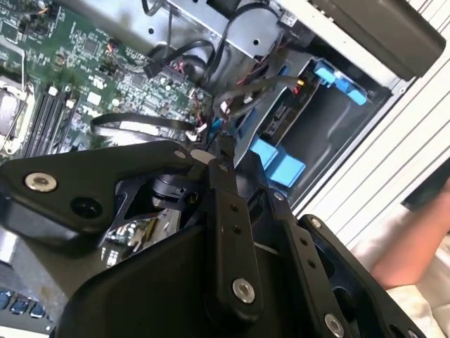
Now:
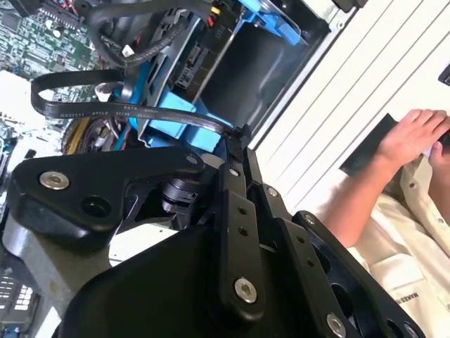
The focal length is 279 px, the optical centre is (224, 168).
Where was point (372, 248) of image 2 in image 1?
[437, 290]
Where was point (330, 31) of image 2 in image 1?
[392, 95]
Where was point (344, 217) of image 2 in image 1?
[404, 254]
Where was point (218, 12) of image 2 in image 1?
[302, 83]
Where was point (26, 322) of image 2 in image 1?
hidden
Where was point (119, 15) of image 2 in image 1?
[239, 94]
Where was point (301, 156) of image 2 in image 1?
[361, 189]
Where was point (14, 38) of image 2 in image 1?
[138, 91]
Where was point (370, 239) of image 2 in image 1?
[434, 279]
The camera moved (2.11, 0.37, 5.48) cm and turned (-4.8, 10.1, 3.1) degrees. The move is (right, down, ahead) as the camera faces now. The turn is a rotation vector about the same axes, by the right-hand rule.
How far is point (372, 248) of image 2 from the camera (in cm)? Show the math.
Match in image 1: (437, 290)
Lens distortion: small
Corrected for the turn = (437, 290) rotated by (4.8, -10.1, -3.1) degrees = (368, 243)
Shift in y = 243 - 248 = -5 px, too small to triangulate
Depth by eye ~ 60.3 cm
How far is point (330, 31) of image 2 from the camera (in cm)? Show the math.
Match in image 1: (392, 95)
Lens distortion: small
Corrected for the turn = (392, 95) rotated by (4.8, -10.1, -3.1) degrees = (330, 69)
Shift in y = 69 - 31 = 38 px
Pixels from centre = 69 - 168 = -99 px
Depth = (focal length * move down - pixels from centre * move ahead) / shift = (279 * 0.37 - (-99) * 5.48) / 38 = (103.23 - (-542.52)) / 38 = 645.75 / 38 = 17.0 cm
